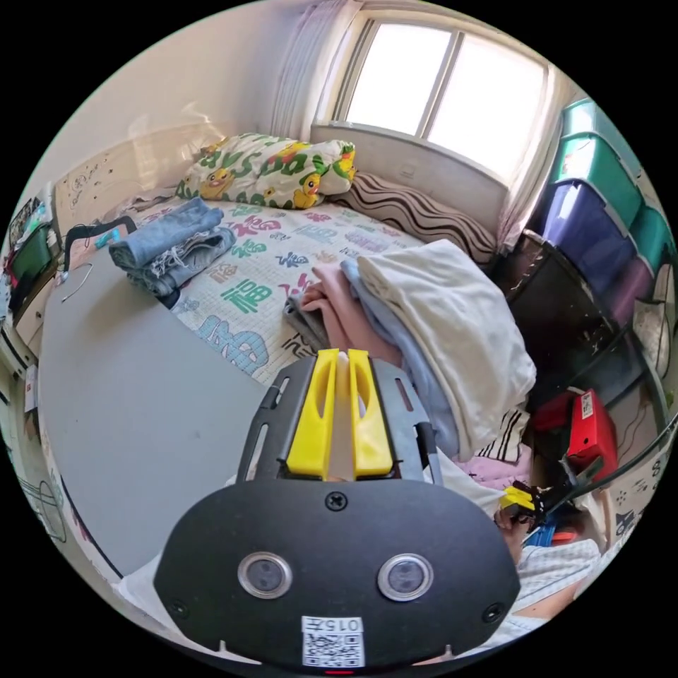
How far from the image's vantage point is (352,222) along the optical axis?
39.19 inches

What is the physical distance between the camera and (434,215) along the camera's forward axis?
39.71 inches

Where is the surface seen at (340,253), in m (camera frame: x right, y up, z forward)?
(-0.002, 0.355, 0.707)

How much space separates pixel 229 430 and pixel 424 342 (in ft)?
1.162

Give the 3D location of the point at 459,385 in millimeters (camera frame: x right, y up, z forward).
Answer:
(195, -64, 291)

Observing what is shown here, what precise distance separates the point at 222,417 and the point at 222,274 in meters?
0.427

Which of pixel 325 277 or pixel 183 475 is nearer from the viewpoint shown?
pixel 183 475

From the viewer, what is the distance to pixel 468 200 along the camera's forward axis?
1035 mm

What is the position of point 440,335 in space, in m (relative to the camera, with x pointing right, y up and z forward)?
(0.171, 0.019, 0.318)

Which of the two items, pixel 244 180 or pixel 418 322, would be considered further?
pixel 244 180

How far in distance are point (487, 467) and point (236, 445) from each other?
34.61 inches

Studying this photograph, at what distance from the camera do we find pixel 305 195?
35.61 inches

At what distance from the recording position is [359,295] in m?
0.396

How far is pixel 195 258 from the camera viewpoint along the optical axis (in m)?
0.438

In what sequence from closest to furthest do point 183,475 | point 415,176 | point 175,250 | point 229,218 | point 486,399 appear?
point 183,475 < point 486,399 < point 175,250 < point 229,218 < point 415,176

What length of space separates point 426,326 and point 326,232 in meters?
0.724

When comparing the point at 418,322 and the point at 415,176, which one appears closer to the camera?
the point at 418,322

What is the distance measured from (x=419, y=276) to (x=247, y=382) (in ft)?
1.281

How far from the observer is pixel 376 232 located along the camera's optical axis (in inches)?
38.18

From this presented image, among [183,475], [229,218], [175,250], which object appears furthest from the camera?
[229,218]

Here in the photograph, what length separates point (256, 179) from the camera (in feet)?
2.880

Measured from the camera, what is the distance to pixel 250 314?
17.41 inches

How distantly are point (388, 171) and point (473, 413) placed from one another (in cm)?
179.7
